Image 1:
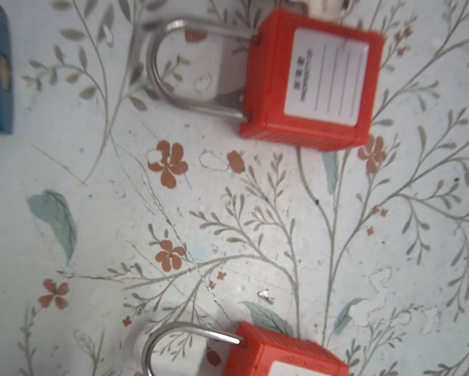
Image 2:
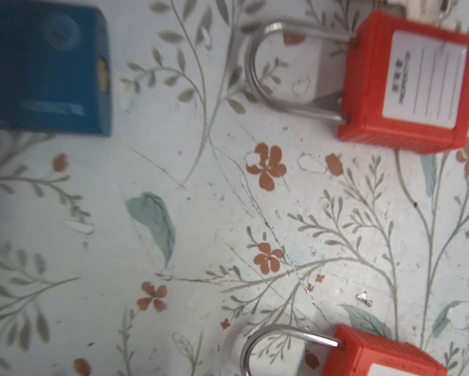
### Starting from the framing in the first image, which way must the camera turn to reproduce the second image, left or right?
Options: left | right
left

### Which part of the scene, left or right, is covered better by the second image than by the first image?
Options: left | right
left

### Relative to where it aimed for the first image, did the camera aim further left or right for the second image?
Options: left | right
left

